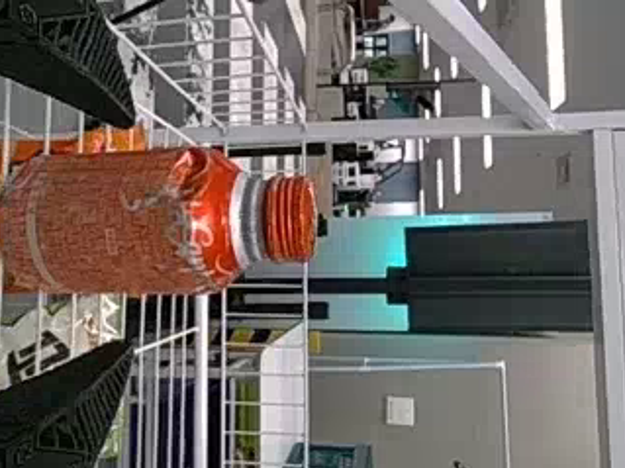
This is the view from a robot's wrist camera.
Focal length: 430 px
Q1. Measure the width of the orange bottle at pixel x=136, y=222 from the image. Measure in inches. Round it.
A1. approx. 2 inches

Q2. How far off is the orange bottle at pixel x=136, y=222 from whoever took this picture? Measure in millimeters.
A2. approx. 164 millimeters

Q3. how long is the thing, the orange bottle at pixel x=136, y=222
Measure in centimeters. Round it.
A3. approx. 13 centimeters

